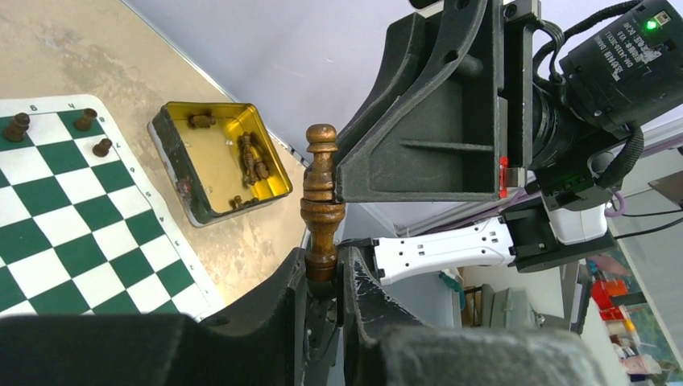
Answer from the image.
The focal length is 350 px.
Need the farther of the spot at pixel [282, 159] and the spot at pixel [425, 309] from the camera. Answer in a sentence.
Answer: Ranking the spot at pixel [282, 159] and the spot at pixel [425, 309] by depth, the farther comes out as the spot at pixel [425, 309].
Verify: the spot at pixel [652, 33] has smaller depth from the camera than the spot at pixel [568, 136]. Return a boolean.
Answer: True
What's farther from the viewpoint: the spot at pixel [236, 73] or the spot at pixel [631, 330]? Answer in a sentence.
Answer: Seen from the camera, of the spot at pixel [236, 73] and the spot at pixel [631, 330] the further one is the spot at pixel [631, 330].
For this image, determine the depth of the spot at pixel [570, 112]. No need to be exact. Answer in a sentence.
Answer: The spot at pixel [570, 112] sits 22 centimeters from the camera.
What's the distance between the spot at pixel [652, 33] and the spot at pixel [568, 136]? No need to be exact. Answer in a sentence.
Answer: From the spot at pixel [652, 33] to the spot at pixel [568, 136] it is 7 centimeters.
